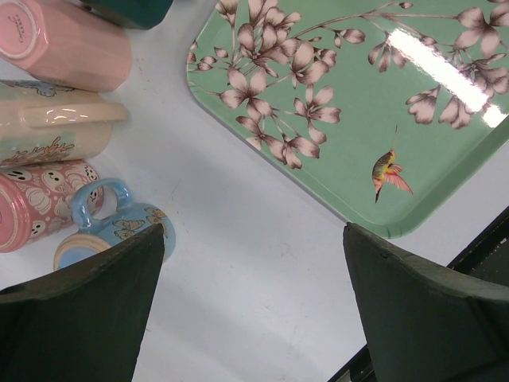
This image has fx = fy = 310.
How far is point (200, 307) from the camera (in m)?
0.419
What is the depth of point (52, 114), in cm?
28.5
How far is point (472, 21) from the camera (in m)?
0.286
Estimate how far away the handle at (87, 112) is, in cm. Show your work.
Actual span ≈ 9.6 cm
Edge pixels: (21, 118), (125, 110)
Span in the image = √((125 - 21)² + (118 - 110)²) = 104 px
Distance from the camera = focal length × actual span / span in the image = 310 × 9.6 / 104 = 28.6 cm
